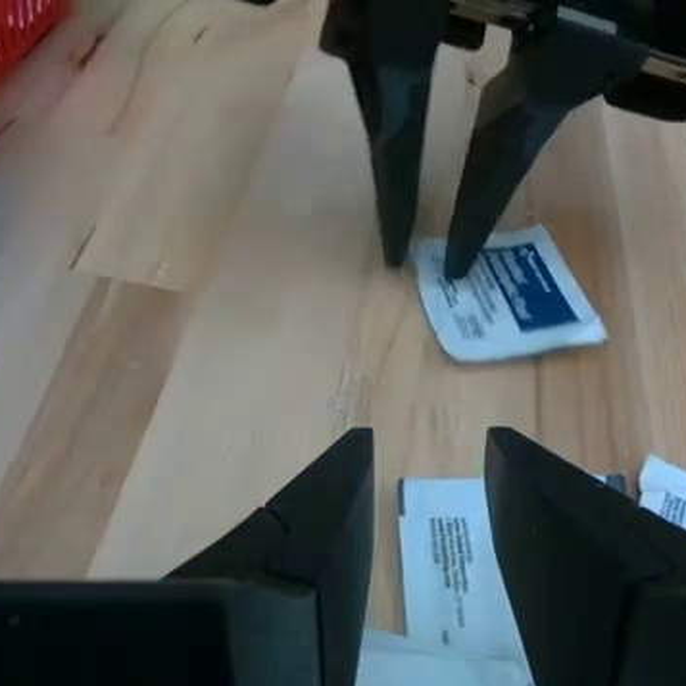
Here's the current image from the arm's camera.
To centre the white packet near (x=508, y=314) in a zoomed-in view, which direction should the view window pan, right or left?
right
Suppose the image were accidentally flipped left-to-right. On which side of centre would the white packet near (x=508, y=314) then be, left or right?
left
